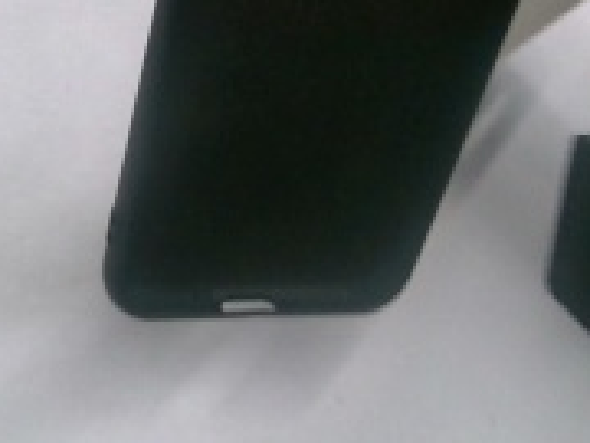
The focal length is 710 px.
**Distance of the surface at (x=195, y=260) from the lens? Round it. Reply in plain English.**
15 centimetres or so.

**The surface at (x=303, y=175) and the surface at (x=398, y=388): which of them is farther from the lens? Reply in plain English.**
It would be the surface at (x=398, y=388).

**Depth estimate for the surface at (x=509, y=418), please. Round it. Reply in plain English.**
Around 26 centimetres.

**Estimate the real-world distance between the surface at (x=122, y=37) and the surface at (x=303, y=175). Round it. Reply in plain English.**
roughly 13 centimetres

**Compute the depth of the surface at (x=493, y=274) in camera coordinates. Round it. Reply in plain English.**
About 29 centimetres.

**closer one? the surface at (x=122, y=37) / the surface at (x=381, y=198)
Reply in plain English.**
The surface at (x=381, y=198) is closer.

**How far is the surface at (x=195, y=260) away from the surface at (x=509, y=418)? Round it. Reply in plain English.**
Best guess: 16 centimetres.

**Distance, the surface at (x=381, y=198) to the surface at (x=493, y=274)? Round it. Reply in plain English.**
approx 15 centimetres

